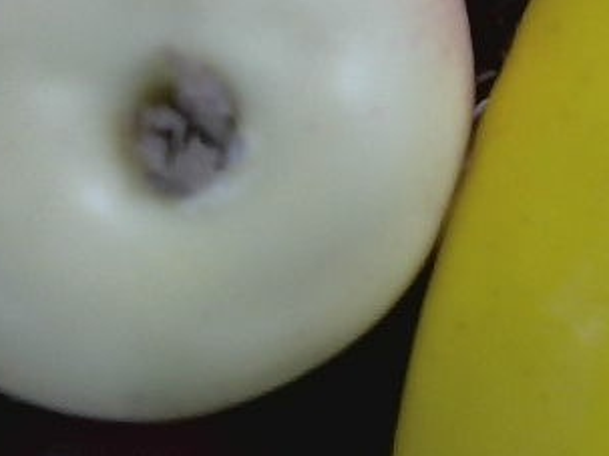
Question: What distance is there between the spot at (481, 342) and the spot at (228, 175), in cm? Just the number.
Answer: 3.2

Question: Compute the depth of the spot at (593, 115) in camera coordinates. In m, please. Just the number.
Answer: 0.097

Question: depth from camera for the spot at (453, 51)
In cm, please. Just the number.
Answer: 10.5

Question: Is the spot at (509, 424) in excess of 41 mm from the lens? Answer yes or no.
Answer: Yes

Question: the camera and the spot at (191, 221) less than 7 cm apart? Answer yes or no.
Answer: No

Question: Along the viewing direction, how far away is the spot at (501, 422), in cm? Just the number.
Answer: 9.6

